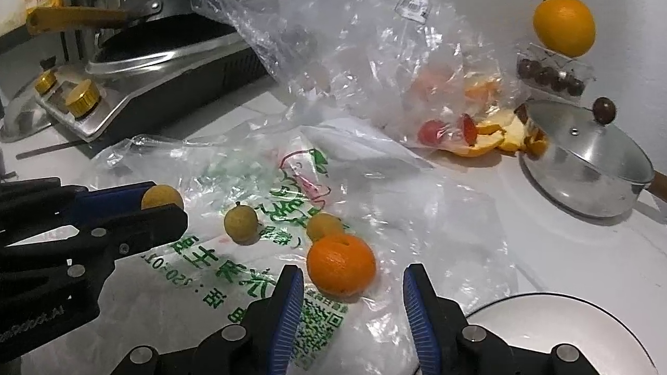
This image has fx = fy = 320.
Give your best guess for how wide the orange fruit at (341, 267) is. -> Approx. 0.04 m.
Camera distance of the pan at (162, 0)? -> Approx. 0.36 m.
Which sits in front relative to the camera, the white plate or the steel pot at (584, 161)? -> The white plate.
